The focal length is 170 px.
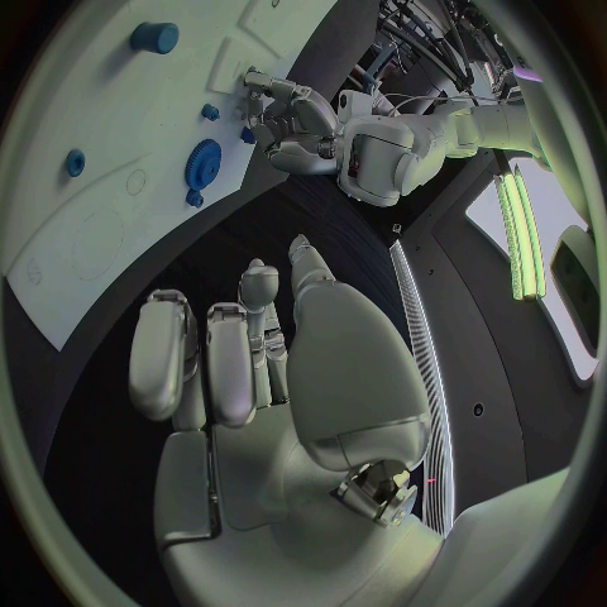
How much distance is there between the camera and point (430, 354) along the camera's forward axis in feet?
4.181

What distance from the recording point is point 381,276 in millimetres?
1783

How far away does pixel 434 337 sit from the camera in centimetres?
134.2

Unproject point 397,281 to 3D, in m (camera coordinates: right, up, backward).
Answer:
(1.406, 0.245, -2.175)

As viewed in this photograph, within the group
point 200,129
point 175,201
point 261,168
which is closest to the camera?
point 200,129

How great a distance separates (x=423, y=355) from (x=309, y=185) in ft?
6.104

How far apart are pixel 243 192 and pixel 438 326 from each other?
1.848m

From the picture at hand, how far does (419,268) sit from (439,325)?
85.9cm

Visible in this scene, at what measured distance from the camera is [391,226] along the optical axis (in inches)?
104.27

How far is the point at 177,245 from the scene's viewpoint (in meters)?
0.256

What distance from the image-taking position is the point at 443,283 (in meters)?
1.501

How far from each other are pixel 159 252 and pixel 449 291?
7.100 feet

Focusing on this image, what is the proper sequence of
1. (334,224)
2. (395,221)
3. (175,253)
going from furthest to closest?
1. (395,221)
2. (334,224)
3. (175,253)

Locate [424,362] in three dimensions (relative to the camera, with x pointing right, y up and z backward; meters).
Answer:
(1.162, -0.439, -1.290)

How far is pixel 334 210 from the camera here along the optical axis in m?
1.866

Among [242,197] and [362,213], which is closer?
[242,197]

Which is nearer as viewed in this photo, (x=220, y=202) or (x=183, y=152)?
(x=183, y=152)

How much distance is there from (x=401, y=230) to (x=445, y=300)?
64.88 inches

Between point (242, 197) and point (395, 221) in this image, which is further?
point (395, 221)

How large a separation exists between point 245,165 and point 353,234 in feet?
5.826

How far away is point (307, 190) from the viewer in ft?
5.431

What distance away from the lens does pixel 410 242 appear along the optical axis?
2398mm

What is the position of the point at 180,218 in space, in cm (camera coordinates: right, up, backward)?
(-18.0, 10.4, -21.1)
